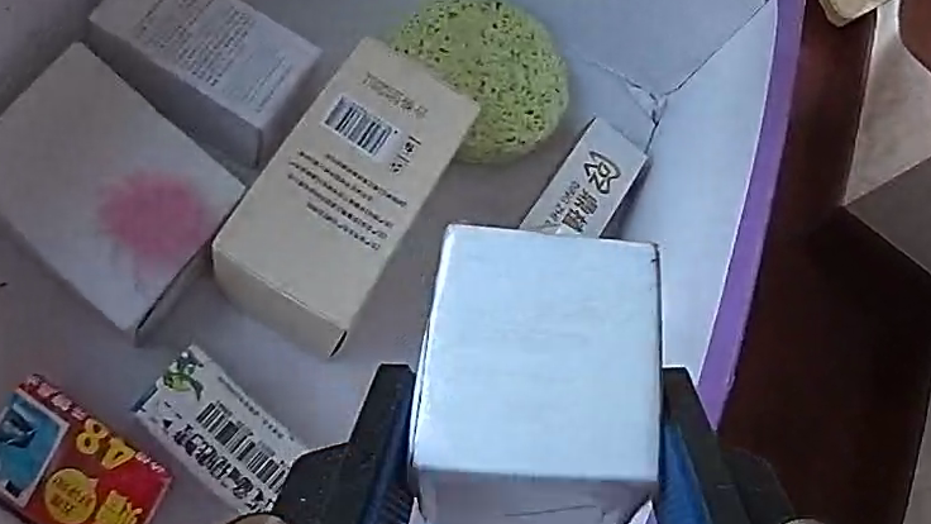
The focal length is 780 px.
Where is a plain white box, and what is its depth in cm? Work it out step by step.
Location: (536, 395)
Opposite edges: (418, 378), (659, 400)
Apparent size = sqrt((659 - 418)^2 + (400 - 378)^2) = 242 px
Physical size: about 3.3 cm
Depth = focal length * physical size / apparent size = 780 * 3.3 / 242 = 10.6 cm
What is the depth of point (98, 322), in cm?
24.2
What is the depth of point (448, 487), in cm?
10.0
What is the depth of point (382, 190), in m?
0.25
